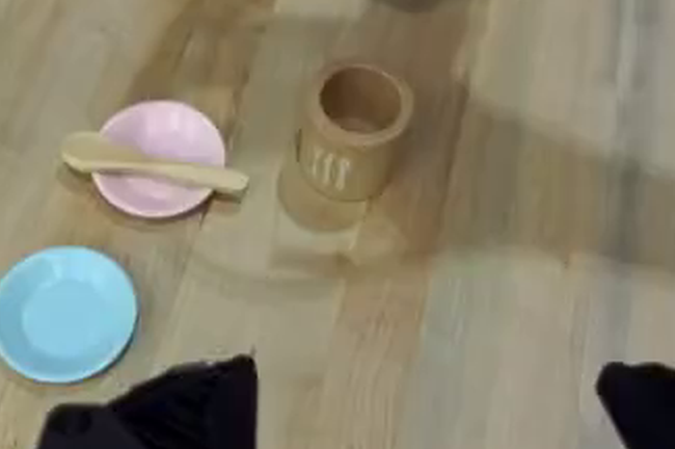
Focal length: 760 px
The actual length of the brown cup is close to 7 centimetres.
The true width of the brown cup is 5 centimetres.
